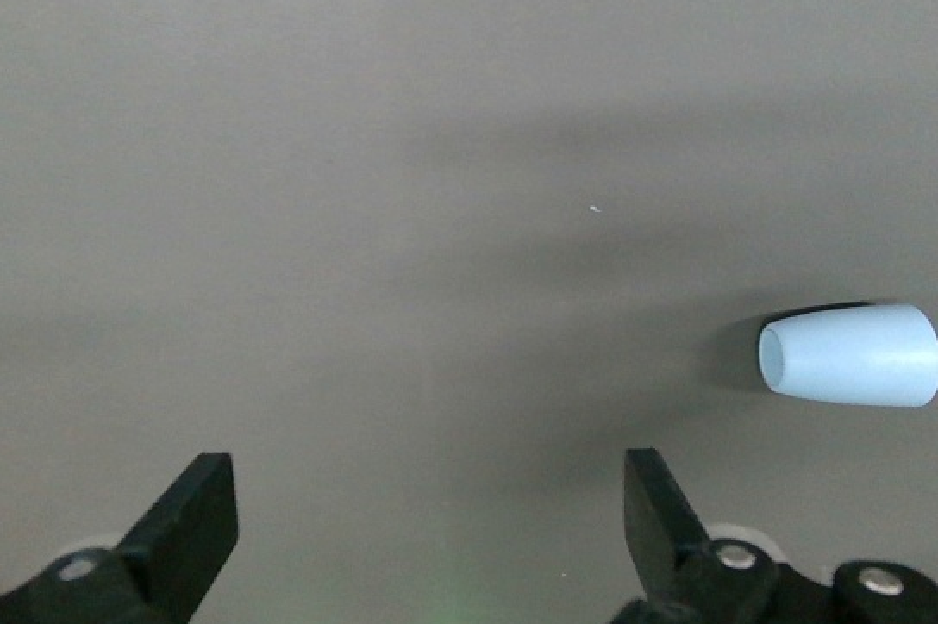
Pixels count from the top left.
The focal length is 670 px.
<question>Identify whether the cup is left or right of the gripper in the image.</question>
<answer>Right</answer>
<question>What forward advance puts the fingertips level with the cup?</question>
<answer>Roughly 0.31 meters</answer>
